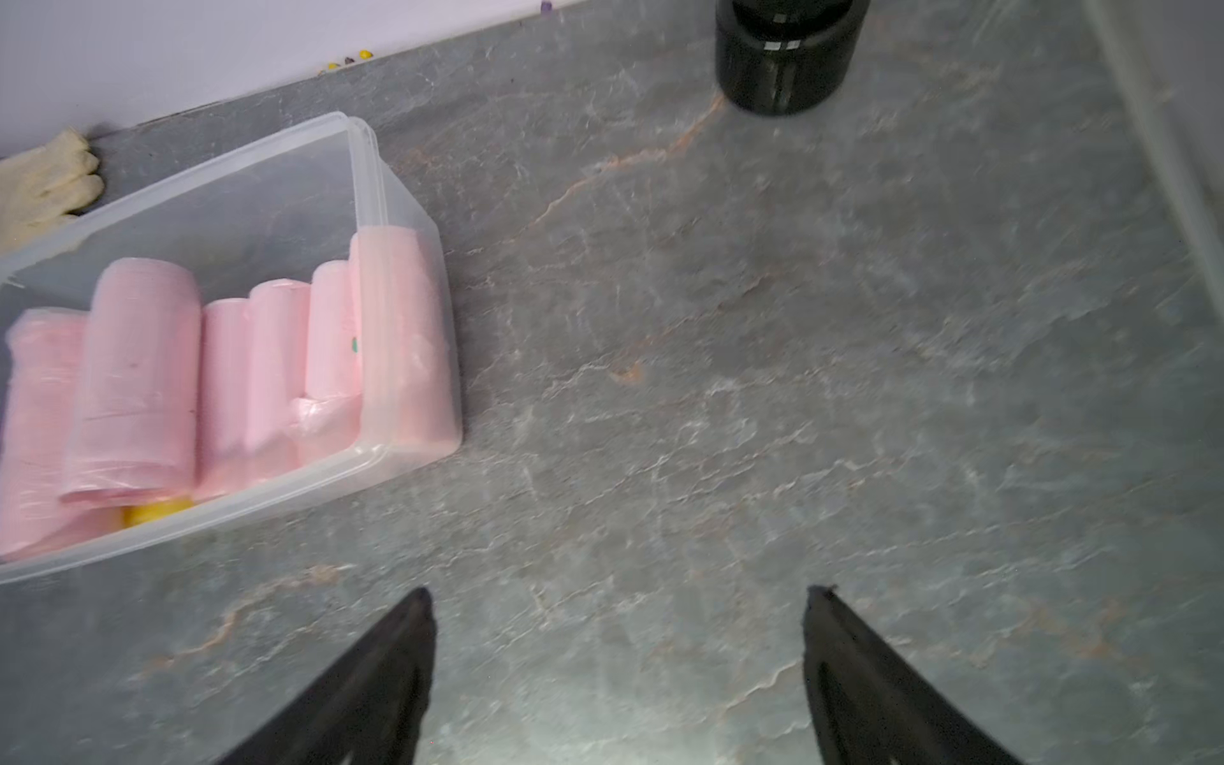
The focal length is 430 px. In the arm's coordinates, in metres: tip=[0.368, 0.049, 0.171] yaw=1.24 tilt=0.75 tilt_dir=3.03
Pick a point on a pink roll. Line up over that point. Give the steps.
Pink roll: at (129, 458)
Where the gripper would land: (670, 547)
Error right in the picture ≈ -0.283 m
Error up in the picture ≈ 0.043 m
Picture right, in the arm's axes = (cos(yaw), sin(yaw)) = (cos(1.24), sin(1.24)) = (0.325, 0.946)
Picture up, in the arm's axes = (-sin(yaw), cos(yaw)) = (-0.946, 0.325)
Move = error right × picture right + error up × picture up = -0.283 × (0.325, 0.946) + 0.043 × (-0.946, 0.325) = (-0.133, -0.254) m
New position = tip + move = (0.368, 0.049) + (-0.133, -0.254) = (0.235, -0.205) m
Distance to move = √((-0.133)² + (-0.254)²) = 0.287 m
Already lined up (within 0.02 m)? 0.287 ≥ 0.02, so no
